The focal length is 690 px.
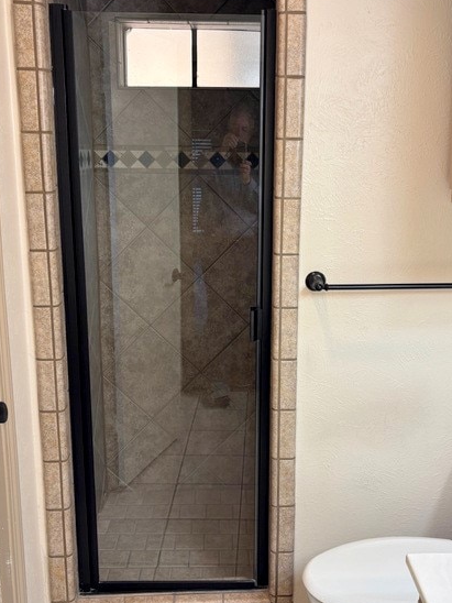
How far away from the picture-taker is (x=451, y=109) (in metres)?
1.84

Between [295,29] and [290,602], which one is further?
[290,602]

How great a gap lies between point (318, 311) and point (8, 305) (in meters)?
0.83

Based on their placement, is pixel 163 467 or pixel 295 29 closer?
pixel 295 29

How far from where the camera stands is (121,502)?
2.21 metres

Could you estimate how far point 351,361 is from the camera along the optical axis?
199 centimetres

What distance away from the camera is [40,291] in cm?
190

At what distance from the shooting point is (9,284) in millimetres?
1773

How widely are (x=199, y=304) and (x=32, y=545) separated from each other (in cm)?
82

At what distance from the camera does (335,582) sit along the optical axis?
1745mm

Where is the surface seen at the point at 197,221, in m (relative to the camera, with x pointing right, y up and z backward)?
(-0.08, 0.23, -2.05)

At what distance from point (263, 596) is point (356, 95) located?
150 centimetres

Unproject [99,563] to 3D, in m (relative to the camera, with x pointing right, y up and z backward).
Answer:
(-0.39, -0.82, -2.19)

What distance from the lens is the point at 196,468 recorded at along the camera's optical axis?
2198mm

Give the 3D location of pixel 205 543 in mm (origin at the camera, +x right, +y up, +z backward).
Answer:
(-66, -776, -2237)

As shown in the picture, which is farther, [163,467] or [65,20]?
[163,467]

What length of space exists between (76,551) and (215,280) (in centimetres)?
93

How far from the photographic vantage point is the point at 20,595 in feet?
5.97

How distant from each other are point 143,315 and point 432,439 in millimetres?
946

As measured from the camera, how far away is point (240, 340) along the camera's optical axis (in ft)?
6.85

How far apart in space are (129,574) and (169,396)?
579 mm
